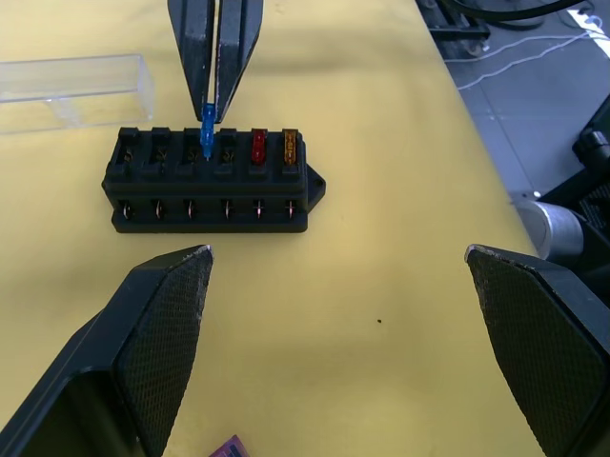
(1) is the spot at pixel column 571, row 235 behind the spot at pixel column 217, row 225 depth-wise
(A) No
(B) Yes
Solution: (B) Yes
